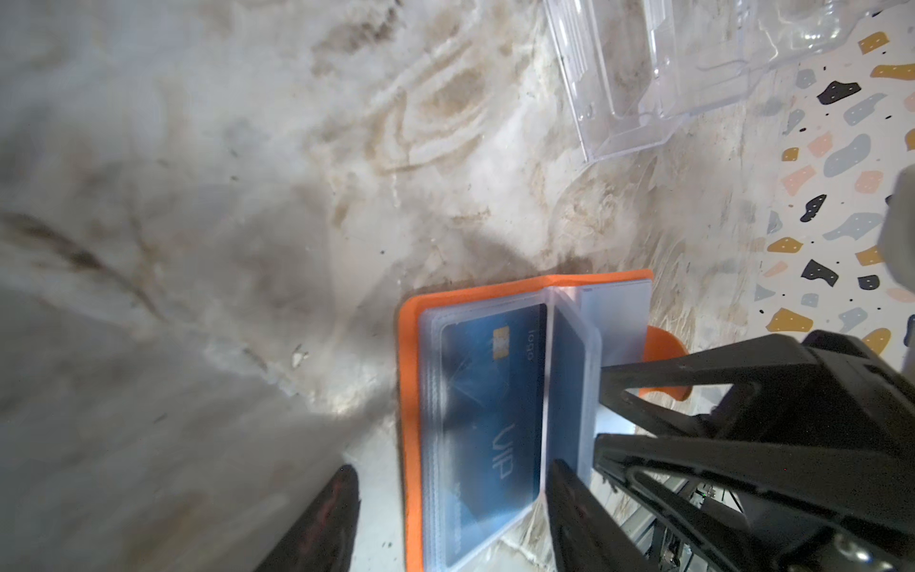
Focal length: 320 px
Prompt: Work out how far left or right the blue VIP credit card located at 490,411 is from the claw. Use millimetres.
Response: That's 15mm to the right.

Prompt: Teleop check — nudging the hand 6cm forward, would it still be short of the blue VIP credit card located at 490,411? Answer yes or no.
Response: no

